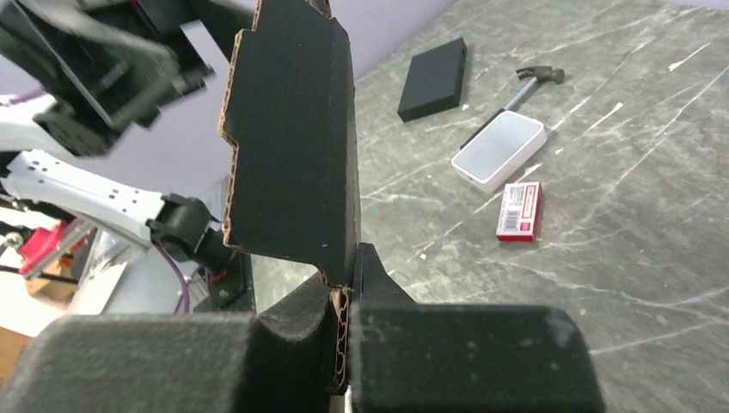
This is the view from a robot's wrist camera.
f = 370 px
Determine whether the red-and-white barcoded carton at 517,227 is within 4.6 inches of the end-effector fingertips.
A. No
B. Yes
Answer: A
